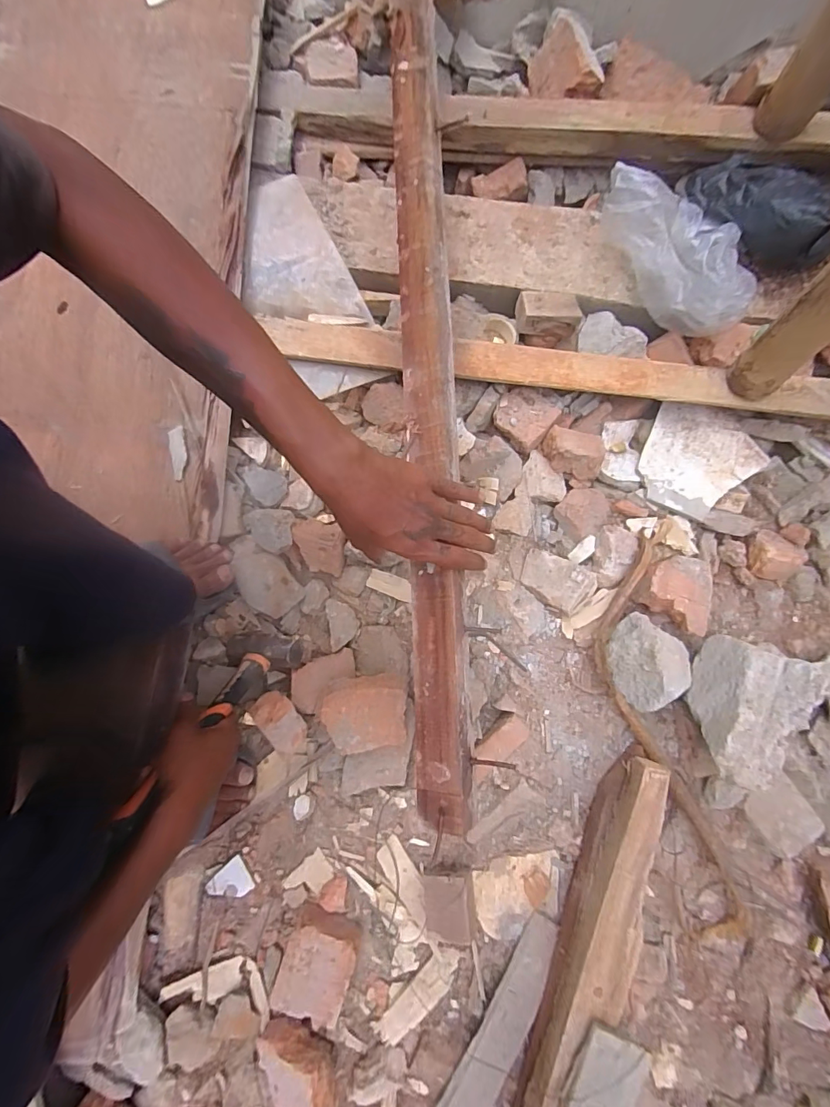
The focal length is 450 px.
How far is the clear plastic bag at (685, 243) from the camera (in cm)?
63.1
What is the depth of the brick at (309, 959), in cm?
56.1
